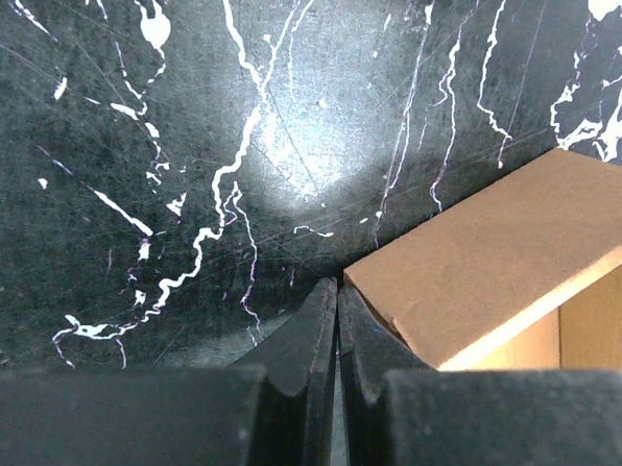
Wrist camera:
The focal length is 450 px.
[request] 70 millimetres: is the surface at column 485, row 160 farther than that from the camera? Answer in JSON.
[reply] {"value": true}
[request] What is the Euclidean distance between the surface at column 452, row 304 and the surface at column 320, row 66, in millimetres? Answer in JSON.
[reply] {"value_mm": 71}
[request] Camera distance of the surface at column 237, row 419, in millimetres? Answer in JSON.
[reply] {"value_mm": 35}
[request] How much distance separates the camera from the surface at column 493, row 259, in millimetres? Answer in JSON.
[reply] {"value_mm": 125}
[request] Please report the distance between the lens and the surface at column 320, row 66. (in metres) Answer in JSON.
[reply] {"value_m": 0.116}
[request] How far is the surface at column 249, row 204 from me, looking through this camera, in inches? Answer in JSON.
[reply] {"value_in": 5.0}
